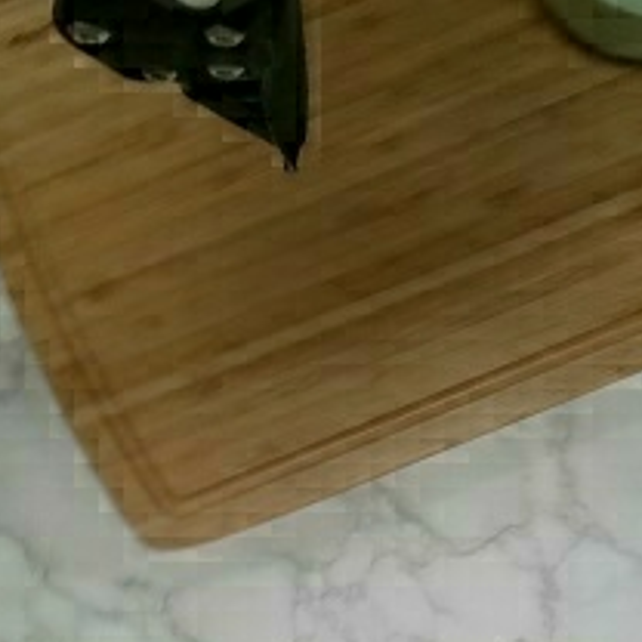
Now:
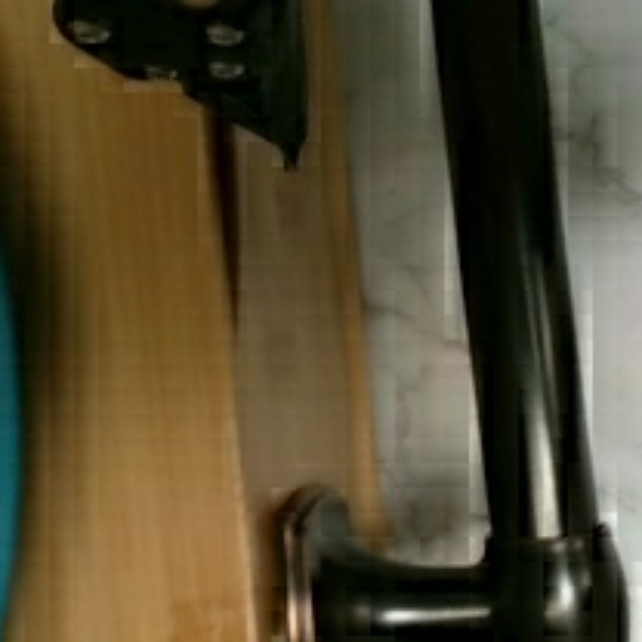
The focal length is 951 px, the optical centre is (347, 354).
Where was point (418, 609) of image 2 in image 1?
out of view
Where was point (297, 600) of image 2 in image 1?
out of view
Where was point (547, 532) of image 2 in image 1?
out of view
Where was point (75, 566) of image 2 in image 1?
out of view
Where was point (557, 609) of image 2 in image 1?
out of view
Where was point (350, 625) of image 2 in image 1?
out of view
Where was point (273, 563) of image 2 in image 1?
out of view
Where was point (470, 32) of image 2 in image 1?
out of view
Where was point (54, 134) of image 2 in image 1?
out of view
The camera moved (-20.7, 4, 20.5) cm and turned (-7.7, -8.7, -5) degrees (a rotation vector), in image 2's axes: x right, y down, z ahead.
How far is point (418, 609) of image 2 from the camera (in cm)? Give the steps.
Same point in image 1: out of view, so can't triangulate
Depth by eye ≈ 18.5 cm
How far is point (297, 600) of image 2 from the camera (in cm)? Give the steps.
Same point in image 1: out of view, so can't triangulate
Depth by eye ≈ 17.6 cm
